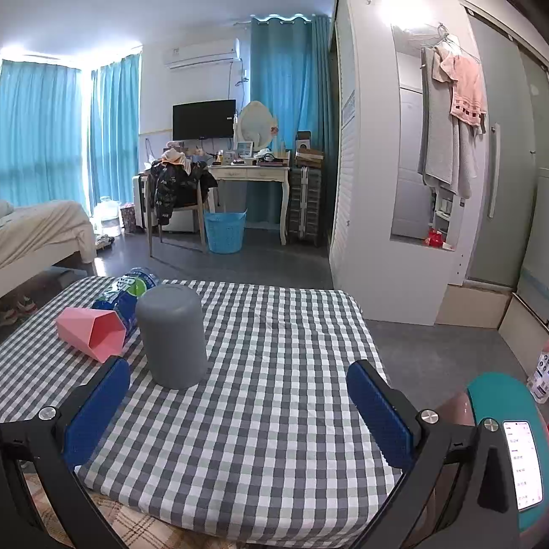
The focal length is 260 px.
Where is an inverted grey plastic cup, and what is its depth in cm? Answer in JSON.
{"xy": [172, 335], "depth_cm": 24.0}
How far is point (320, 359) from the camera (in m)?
0.311
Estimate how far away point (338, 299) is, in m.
0.442
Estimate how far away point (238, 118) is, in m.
2.253
